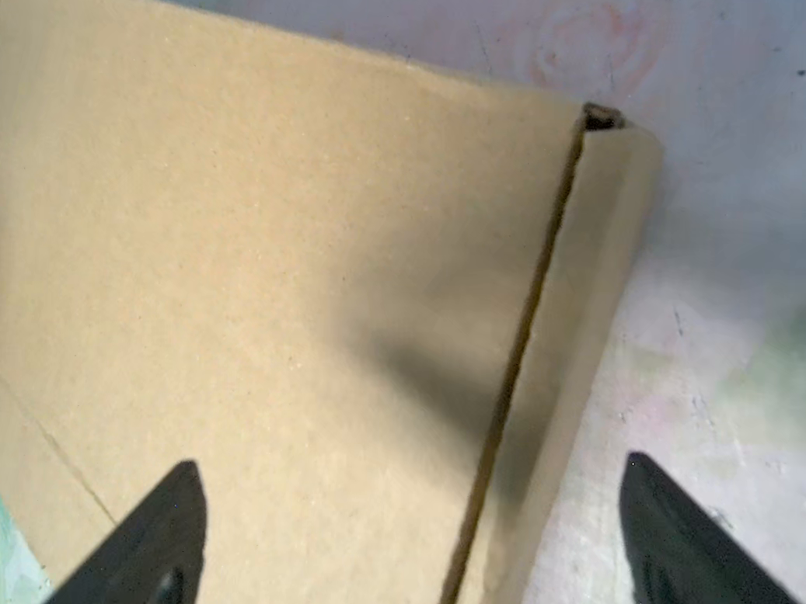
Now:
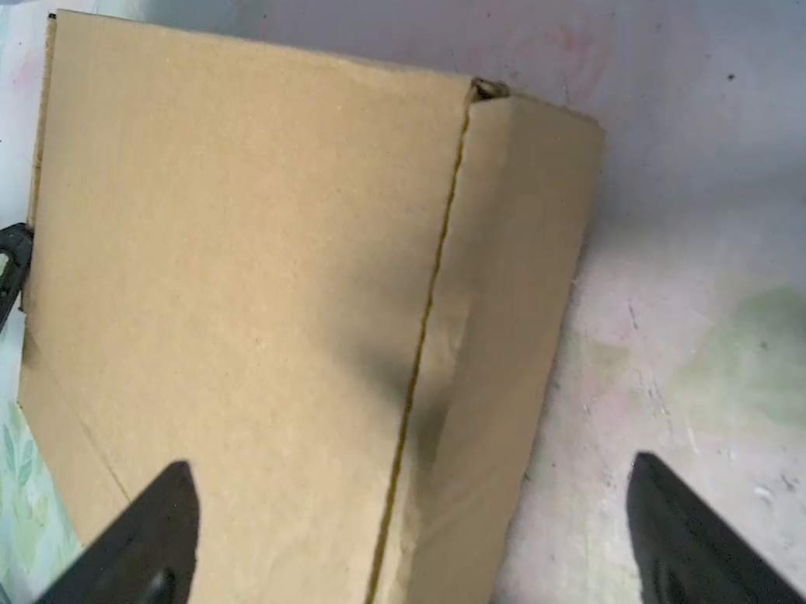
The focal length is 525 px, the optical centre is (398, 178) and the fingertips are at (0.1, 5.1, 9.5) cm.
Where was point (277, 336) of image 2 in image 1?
[318, 356]
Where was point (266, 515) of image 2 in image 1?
[302, 543]
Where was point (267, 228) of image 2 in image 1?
[306, 240]
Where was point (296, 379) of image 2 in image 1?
[343, 403]
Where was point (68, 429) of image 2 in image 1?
[24, 439]
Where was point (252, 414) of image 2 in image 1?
[282, 437]
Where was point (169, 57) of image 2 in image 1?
[168, 36]
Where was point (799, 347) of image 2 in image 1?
out of view
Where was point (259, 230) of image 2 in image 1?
[294, 241]
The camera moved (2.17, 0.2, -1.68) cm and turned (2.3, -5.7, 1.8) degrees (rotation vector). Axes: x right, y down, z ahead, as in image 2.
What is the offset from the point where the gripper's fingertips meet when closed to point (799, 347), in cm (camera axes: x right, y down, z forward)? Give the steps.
Same point in image 1: out of view, so can't triangulate
Estimated depth ≈ 11.7 cm
Right of the camera ≈ 8.9 cm
Down from the camera ≈ 3.5 cm
From the fingertips = (right, down, depth) - fingertips = (8.9, 3.5, 11.7) - (0.1, 5.1, 9.5) = (8.8, -1.6, 2.2) cm
Between the fingers? no
